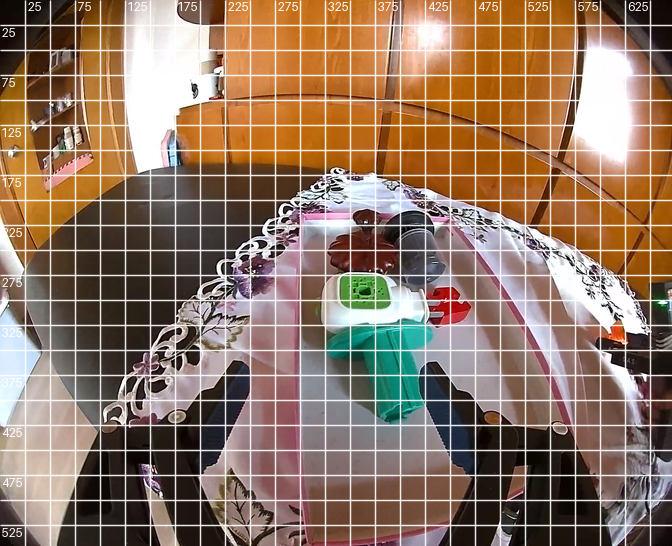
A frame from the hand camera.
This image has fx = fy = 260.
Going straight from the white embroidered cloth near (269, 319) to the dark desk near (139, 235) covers 290 millimetres.
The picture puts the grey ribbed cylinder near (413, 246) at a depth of 224 millimetres.
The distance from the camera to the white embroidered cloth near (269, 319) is 208 millimetres.
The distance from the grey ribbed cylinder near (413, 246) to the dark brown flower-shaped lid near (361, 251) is 48 millimetres.
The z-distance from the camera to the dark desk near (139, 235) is 309 millimetres.
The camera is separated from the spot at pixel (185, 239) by 298 millimetres.
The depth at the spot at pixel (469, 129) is 370 millimetres.
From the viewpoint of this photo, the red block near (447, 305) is 205 millimetres away.
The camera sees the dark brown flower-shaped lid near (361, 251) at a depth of 223 millimetres.
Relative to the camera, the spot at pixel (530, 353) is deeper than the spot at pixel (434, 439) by 25 millimetres.
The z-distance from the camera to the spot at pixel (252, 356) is 182 millimetres.
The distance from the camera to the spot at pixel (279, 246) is 284 millimetres.
